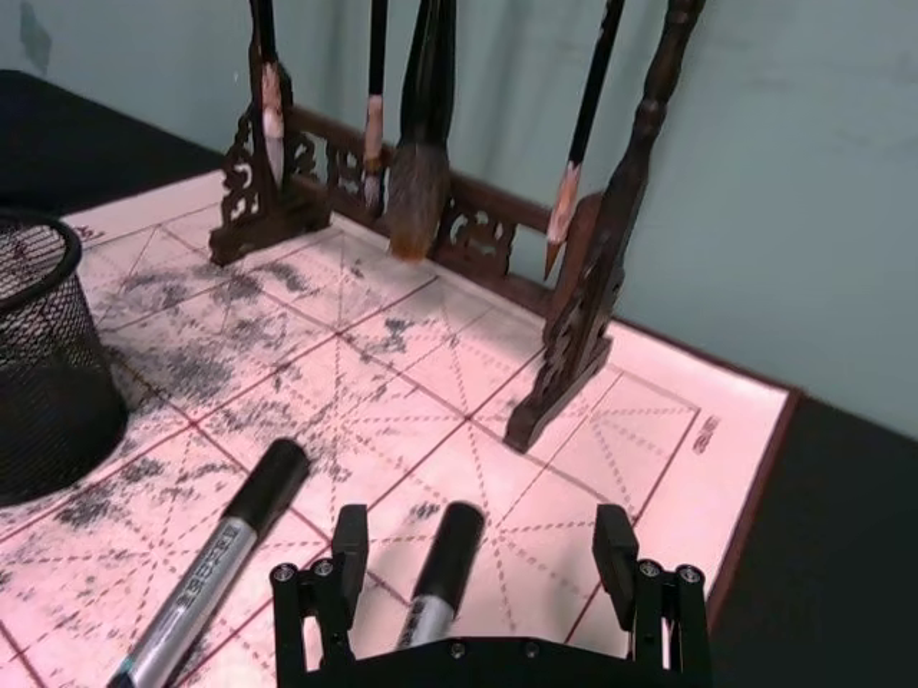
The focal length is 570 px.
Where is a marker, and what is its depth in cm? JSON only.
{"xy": [273, 486], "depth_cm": 24.1}
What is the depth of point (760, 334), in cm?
35.8
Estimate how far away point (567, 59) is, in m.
0.351
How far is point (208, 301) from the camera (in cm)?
35.9
